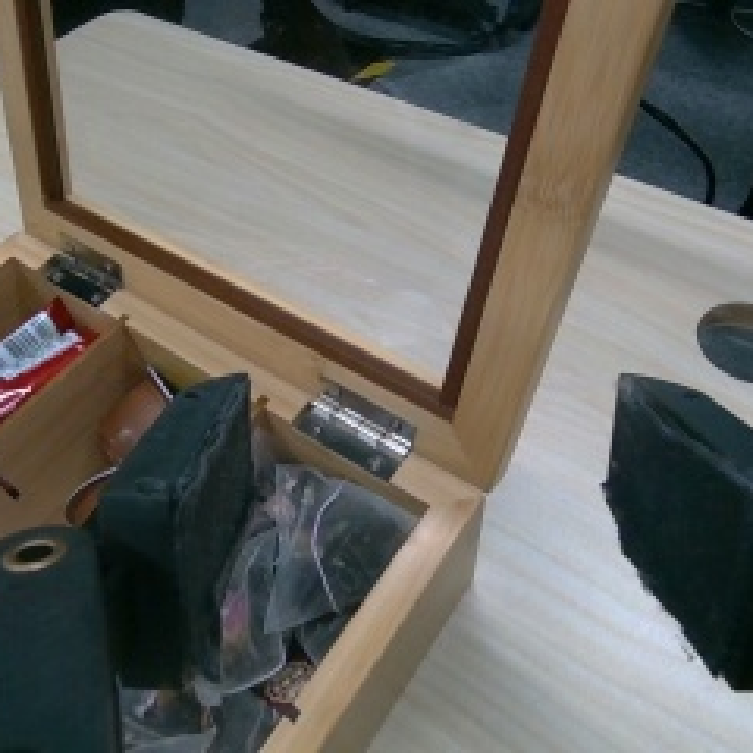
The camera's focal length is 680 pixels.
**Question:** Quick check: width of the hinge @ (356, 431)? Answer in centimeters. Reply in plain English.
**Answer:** To grasp the hinge @ (356, 431), the gripper must open about 1.9cm.

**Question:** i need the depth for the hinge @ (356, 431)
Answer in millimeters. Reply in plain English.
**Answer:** The depth of the hinge @ (356, 431) is 223mm.

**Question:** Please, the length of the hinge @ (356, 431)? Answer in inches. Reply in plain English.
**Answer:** At its longest, the hinge @ (356, 431) measures roughly 1.4in.

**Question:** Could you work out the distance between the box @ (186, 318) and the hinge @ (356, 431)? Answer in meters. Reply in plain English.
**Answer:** Measured point to point, the box @ (186, 318) and the hinge @ (356, 431) are 0.081m apart.

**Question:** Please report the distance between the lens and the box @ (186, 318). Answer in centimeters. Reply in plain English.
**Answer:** The estimated depth of the box @ (186, 318) from the camera is 25.4cm.

